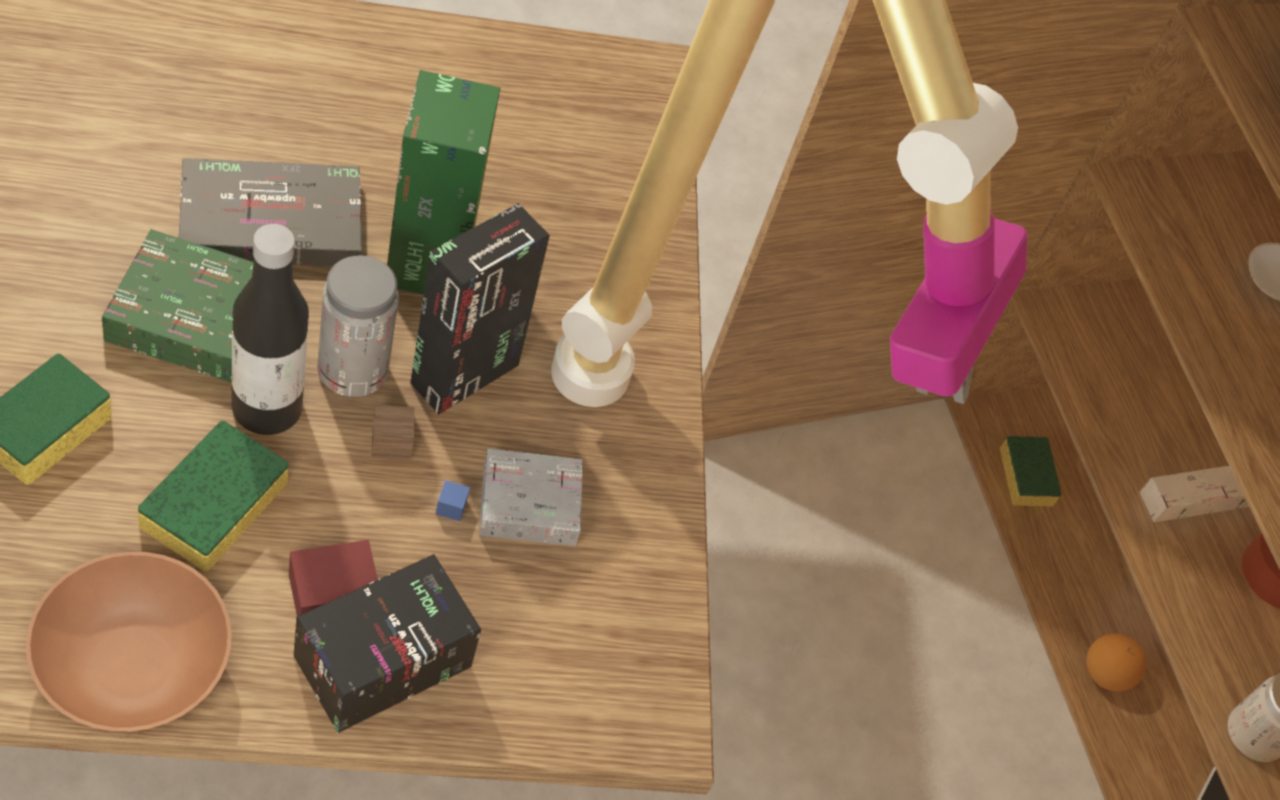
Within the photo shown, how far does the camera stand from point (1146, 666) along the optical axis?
239.5 centimetres

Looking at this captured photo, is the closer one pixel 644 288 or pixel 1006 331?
pixel 644 288

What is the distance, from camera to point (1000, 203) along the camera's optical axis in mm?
2185

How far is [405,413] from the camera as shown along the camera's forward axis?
1.546 meters

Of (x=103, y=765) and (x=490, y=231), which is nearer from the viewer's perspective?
(x=490, y=231)

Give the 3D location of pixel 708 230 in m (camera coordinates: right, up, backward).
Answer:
(0.101, 0.250, -2.677)

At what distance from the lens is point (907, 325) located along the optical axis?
124.5 centimetres

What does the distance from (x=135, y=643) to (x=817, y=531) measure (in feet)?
3.897

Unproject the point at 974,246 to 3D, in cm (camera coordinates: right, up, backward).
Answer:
(22.2, 10.2, -120.2)

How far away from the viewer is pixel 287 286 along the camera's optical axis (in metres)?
1.408

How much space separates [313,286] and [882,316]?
91.6 centimetres

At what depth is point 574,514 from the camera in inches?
60.21

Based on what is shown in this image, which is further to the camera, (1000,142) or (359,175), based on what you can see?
(359,175)

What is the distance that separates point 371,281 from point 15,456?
1.035 feet

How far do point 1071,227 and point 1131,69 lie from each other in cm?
28.8

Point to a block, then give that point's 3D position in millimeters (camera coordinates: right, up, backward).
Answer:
(329, 573), at (-247, -138, -1443)

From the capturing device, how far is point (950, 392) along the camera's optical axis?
4.090 feet

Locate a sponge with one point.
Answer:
(213,495)

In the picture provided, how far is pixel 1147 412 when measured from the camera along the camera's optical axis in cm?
230.1
